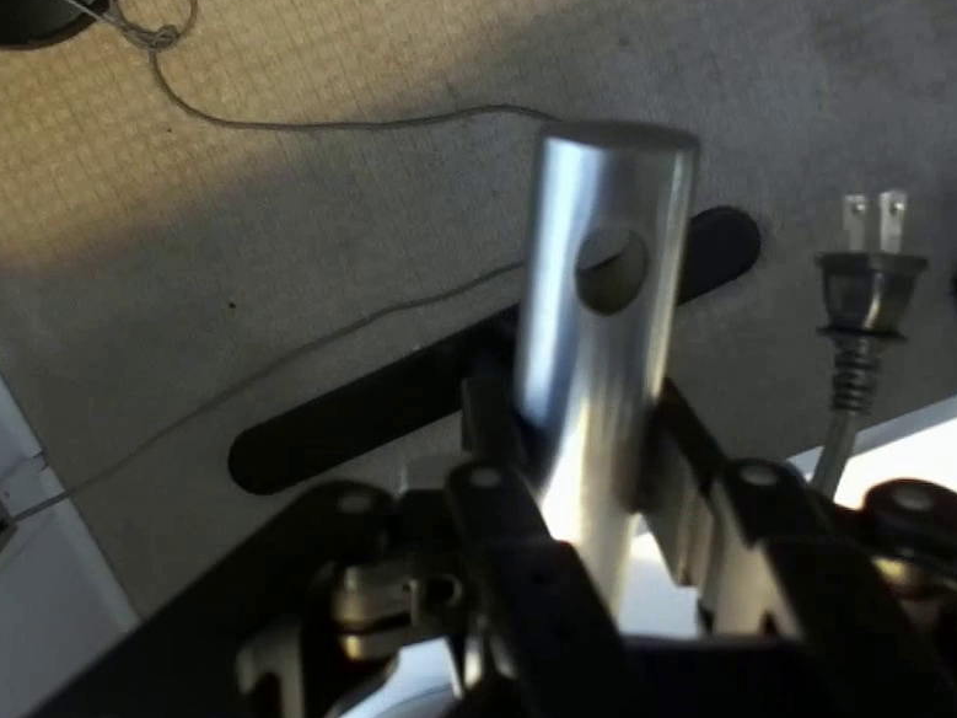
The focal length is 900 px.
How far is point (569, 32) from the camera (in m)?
0.951
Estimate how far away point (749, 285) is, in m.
1.002
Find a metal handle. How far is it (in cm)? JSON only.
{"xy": [618, 166], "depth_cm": 13.0}
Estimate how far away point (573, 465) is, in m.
0.147
